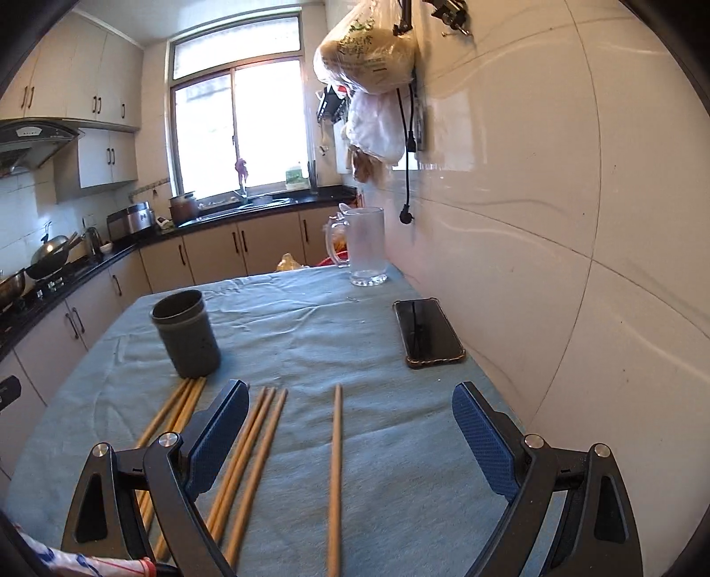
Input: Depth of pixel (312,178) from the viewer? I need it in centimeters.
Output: 178.1 centimeters
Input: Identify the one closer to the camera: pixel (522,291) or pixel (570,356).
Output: Pixel (570,356)
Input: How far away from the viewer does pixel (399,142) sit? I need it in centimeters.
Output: 63.8 centimeters
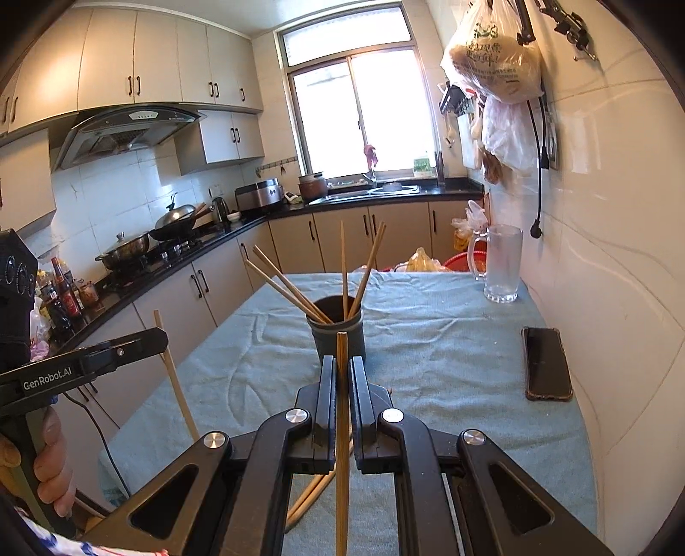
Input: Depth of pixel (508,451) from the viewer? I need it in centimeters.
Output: 21.7 centimeters
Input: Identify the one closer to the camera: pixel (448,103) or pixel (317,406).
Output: Pixel (317,406)
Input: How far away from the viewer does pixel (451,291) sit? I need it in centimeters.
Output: 55.4 centimeters
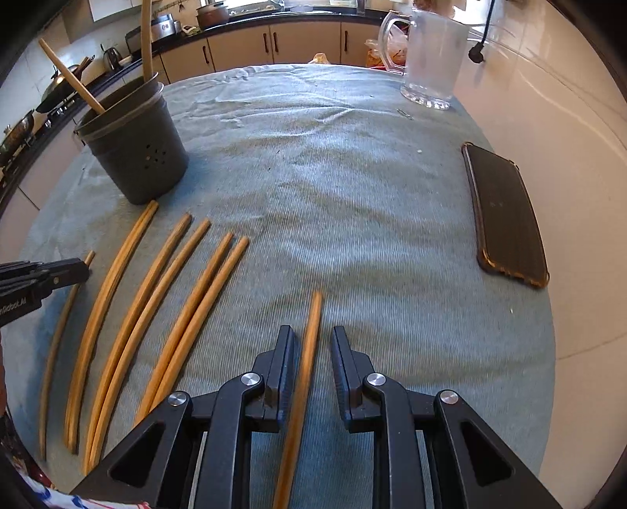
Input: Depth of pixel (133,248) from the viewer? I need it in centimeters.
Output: 15.6 centimeters
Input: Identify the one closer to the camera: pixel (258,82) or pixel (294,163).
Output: Pixel (294,163)
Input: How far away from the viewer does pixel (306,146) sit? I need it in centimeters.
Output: 19.8 centimeters
